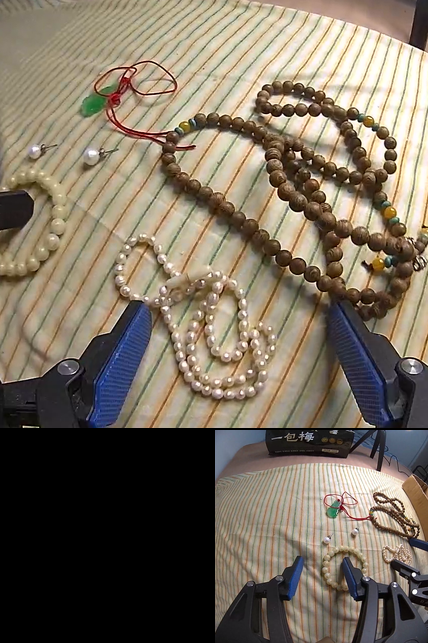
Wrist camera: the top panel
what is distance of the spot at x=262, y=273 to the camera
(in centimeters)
Looks like 12cm.

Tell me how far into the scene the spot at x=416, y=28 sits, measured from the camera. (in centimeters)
It's about 19cm away.

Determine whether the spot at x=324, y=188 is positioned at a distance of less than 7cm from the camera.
no

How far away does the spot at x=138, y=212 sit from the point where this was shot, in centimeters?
Roughly 14cm.

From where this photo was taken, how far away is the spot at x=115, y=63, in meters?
It's roughly 0.19m from the lens.

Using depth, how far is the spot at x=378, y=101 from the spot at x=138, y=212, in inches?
It's about 6in.

